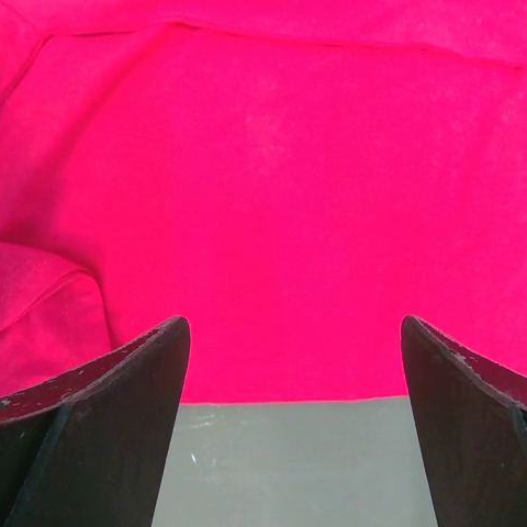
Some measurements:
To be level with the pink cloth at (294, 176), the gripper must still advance 16.0 centimetres.
